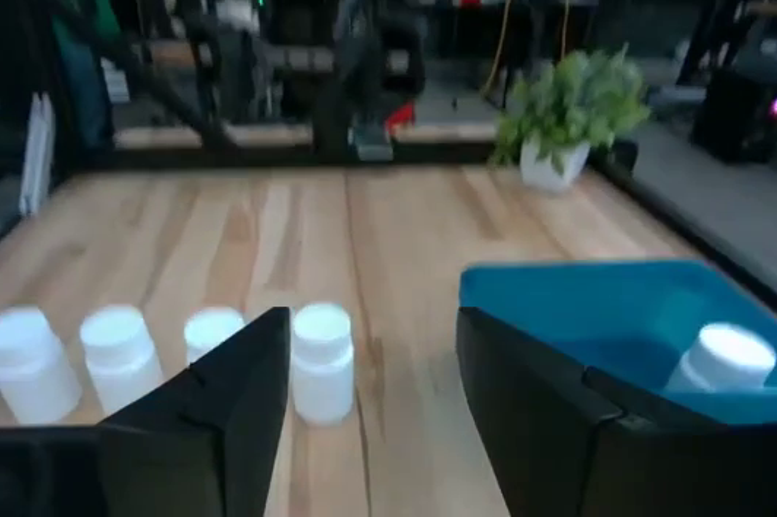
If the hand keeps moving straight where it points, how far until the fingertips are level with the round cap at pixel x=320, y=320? About 16.4 centimeters
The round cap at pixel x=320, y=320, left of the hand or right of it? Left
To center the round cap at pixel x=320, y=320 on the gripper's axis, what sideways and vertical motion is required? 2.3 centimeters left, 8.8 centimeters down
